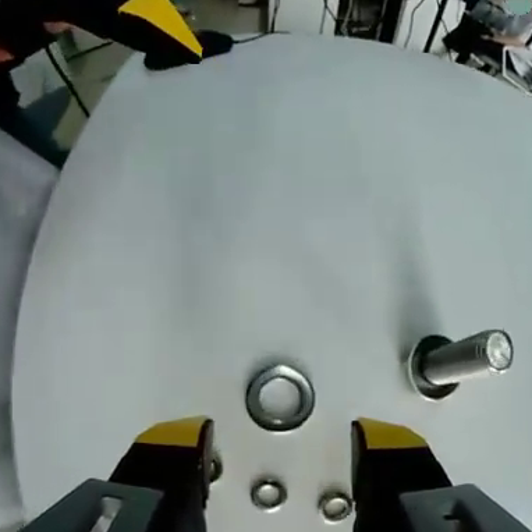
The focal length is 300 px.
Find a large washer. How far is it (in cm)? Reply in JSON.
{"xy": [282, 396], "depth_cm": 15.0}
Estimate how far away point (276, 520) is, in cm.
12.5
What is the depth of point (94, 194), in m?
0.200
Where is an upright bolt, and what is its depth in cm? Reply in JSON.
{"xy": [464, 360], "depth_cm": 10.1}
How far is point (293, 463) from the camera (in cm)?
13.7
